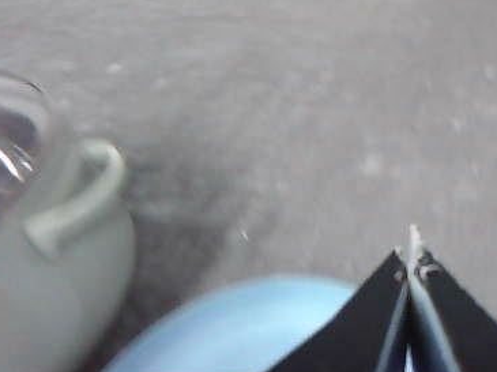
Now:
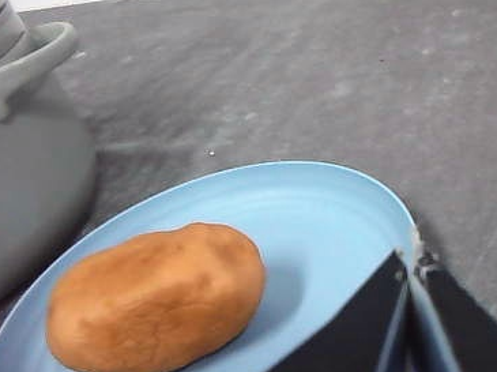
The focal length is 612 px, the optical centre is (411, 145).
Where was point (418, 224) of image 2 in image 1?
hidden
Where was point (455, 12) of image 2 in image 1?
[489, 72]
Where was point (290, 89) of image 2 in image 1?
[322, 154]
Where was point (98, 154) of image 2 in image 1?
[136, 221]
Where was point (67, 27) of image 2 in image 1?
[116, 155]
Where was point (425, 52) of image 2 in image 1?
[456, 125]
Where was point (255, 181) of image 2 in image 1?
[288, 294]
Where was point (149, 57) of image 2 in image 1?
[182, 85]
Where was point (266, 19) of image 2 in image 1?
[298, 48]
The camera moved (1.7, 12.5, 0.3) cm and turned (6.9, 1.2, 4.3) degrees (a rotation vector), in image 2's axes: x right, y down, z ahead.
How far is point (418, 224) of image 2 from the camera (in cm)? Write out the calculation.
In image 1: hidden, so can't triangulate
Depth by eye ≈ 34.0 cm
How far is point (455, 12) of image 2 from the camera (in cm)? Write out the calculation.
In image 1: (489, 72)
Lens distortion: small
Without the rotation = (489, 72) rotated by (-6.9, -1.2, -4.3) degrees = (473, 141)
Shift in y = 141 - 12 = 129 px
Pixels from centre = 141 - 145 = -4 px
Depth = (focal length × move down - pixels from centre × move ahead) / shift = (612 × 12.5 - (-4) × 0.3) / 129 = (7650 - (-1.2)) / 129 = 7651.2 / 129 = 59.3 cm
